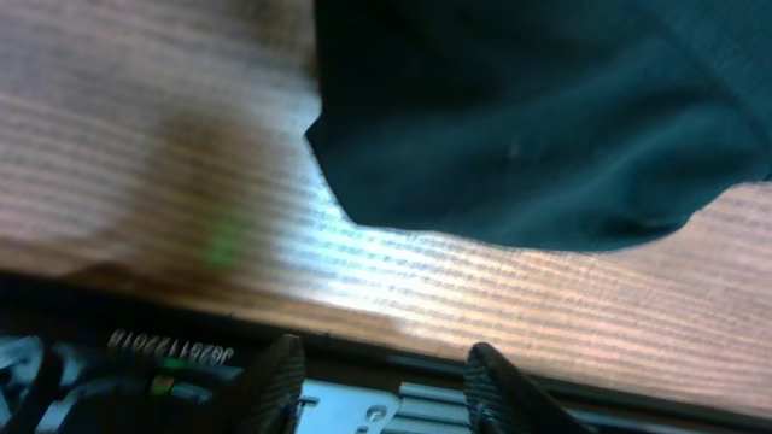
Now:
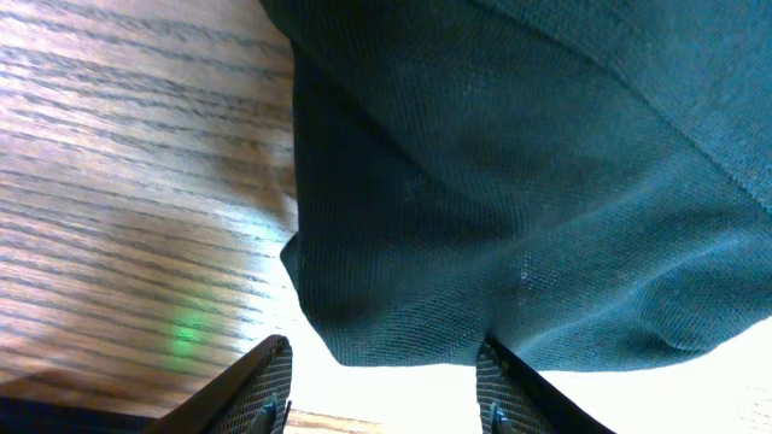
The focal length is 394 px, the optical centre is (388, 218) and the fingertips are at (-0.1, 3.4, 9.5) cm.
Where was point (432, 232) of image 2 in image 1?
[432, 100]
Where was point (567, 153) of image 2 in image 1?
[551, 29]
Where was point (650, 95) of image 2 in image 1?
out of view
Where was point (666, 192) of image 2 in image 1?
[640, 72]
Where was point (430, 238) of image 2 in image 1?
[430, 105]
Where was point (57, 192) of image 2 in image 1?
[114, 90]
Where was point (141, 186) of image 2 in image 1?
[183, 83]
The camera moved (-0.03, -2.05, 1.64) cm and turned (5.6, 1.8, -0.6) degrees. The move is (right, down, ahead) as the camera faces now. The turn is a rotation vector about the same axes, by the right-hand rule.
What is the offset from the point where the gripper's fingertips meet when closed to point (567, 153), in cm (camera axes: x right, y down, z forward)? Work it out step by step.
Match in image 1: (551, 29)
Lens distortion: small
Corrected for the turn = (551, 29) rotated by (-5.6, -1.8, 0.6) degrees = (532, 78)
Disparity in y = 78 - 153 = -75 px
Pixels from centre = 78 - 218 = -140 px
Depth = (focal length * move down - pixels from centre * move ahead) / disparity = (394 * (-2.05) - (-140) * 1.64) / (-75) = (-807.7 - (-229.6)) / (-75) = -578.1 / (-75) = 7.7 cm
Right of the camera = (x - centre x) * depth / focal length = (567 - 388) * 7.7 / 394 = 3.5 cm
Down from the camera = (y - centre y) * depth / focal length = (153 - 218) * 7.7 / 394 = -1.3 cm
From the fingertips = (right, down, depth) - fingertips = (3.5, -1.3, 7.7) - (-0.1, 3.4, 9.5) = (3.6, -4.7, -1.8) cm
Between the fingers? no
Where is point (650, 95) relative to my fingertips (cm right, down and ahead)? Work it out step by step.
Match in image 1: out of view, so can't triangulate
Estimated depth ~ 8.3 cm
Right of the camera = (x - centre x) * depth / focal length = (650 - 388) * 8.3 / 394 = 5.5 cm
Down from the camera = (y - centre y) * depth / focal length = (95 - 218) * 8.3 / 394 = -2.6 cm
From the fingertips = (right, down, depth) - fingertips = (5.5, -2.6, 8.3) - (-0.1, 3.4, 9.5) = (5.6, -6.0, -1.2) cm
Between the fingers? no
